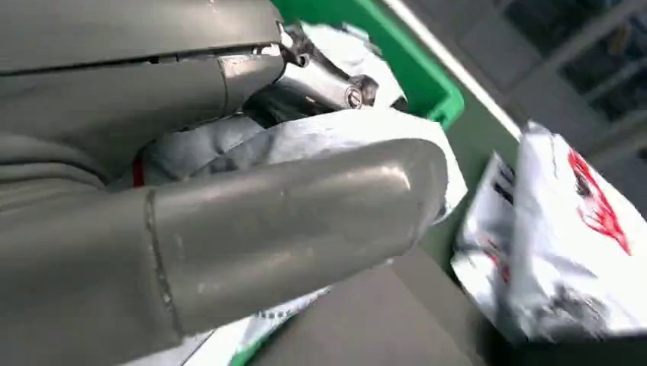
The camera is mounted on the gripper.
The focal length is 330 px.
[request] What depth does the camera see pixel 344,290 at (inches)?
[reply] Close to 9.2 inches.
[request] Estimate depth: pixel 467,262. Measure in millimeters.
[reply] It's about 291 millimeters away.
